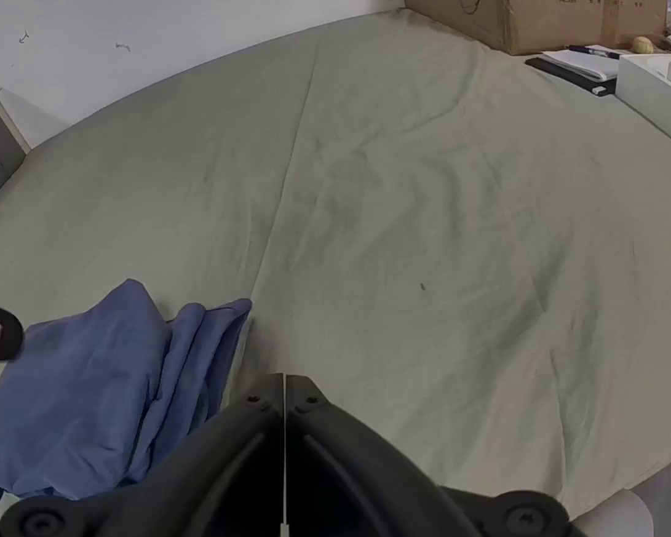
Question: i need the depth for the spot at (x=379, y=451)
Answer: Around 7.2 cm.

Question: i need the depth for the spot at (x=21, y=170)
Answer: Around 79.0 cm.

Question: i need the depth for the spot at (x=265, y=360)
Answer: Around 24.5 cm.

Question: i need the depth for the spot at (x=216, y=146)
Answer: Around 47.4 cm.

Question: i need the depth for the spot at (x=70, y=101)
Answer: Around 89.6 cm.

